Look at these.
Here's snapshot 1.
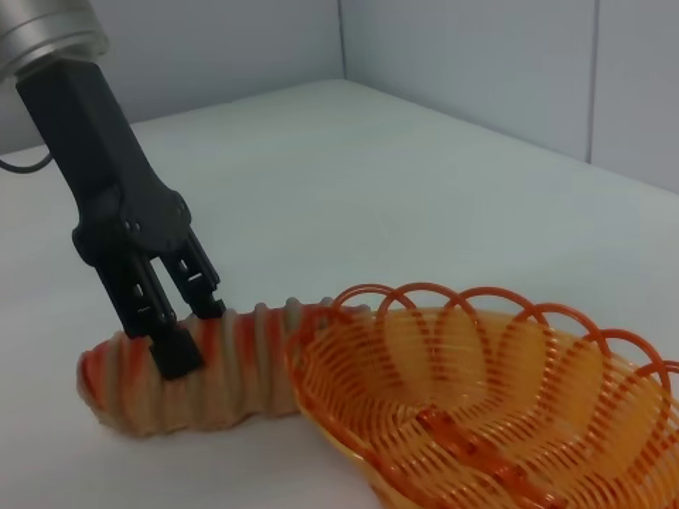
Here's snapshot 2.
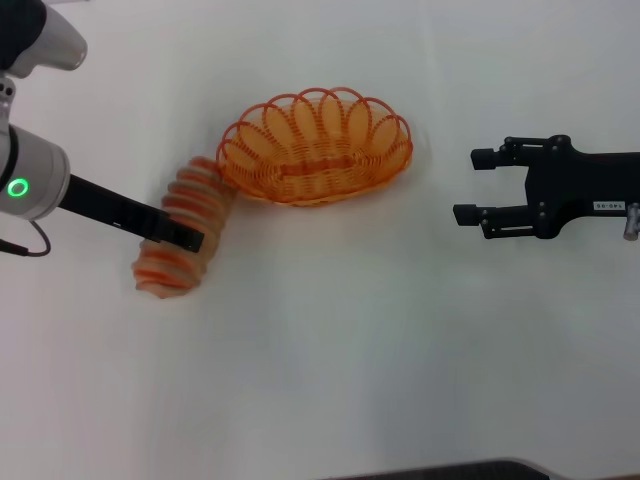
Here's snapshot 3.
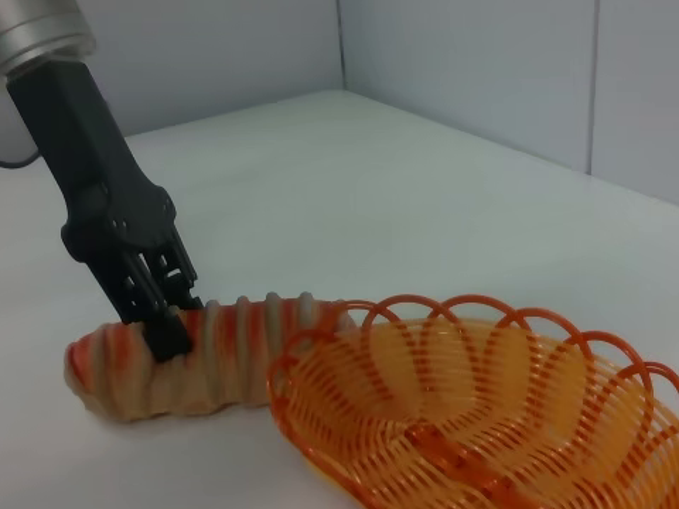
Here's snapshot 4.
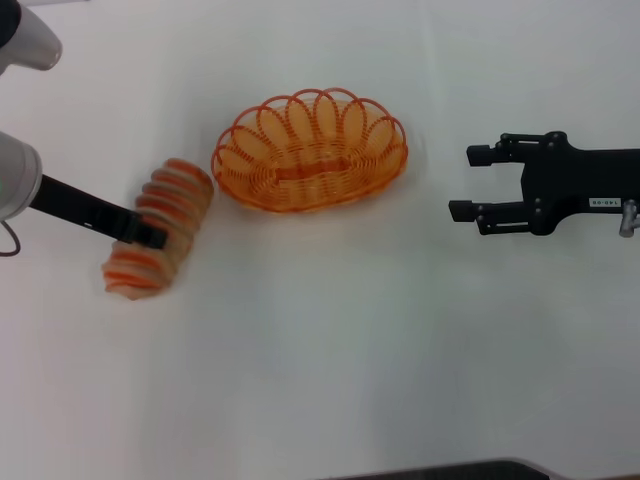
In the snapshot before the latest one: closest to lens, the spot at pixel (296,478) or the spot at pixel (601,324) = The spot at pixel (296,478)
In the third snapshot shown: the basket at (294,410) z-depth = 15 inches
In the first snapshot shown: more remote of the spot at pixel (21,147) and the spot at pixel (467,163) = The spot at pixel (21,147)
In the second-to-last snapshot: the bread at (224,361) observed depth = 17 inches
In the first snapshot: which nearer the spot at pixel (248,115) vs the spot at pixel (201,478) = The spot at pixel (201,478)
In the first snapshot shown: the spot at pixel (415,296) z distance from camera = 20 inches
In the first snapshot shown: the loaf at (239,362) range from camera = 16 inches
